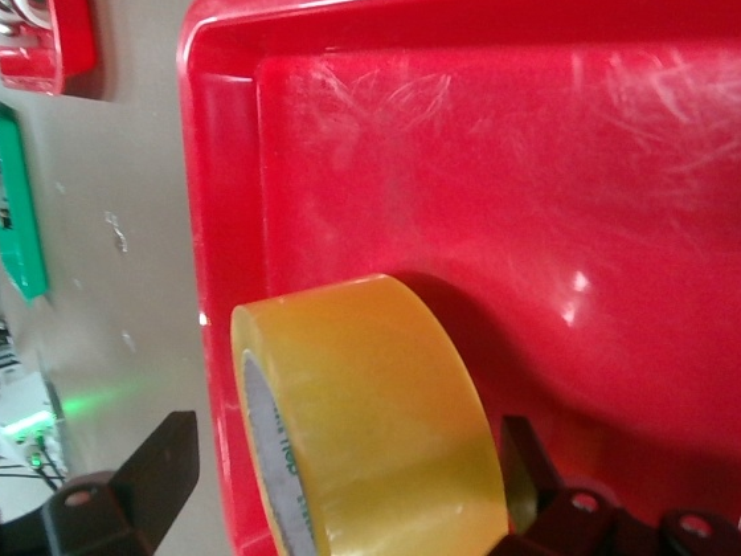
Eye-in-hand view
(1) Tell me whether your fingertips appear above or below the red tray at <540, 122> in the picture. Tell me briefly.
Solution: The fingertips appear below the red tray at <540, 122> in the picture.
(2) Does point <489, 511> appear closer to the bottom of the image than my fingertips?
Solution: Yes.
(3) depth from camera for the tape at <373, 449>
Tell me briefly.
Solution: Somewhere near 0.126 meters.
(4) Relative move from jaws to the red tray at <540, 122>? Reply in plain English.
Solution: To get to the red tray at <540, 122>: 0.052 meters to the right, 0.094 meters up and 0.014 meters back.
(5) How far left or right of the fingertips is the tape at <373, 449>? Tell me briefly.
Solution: Close to 0.007 meters to the right.
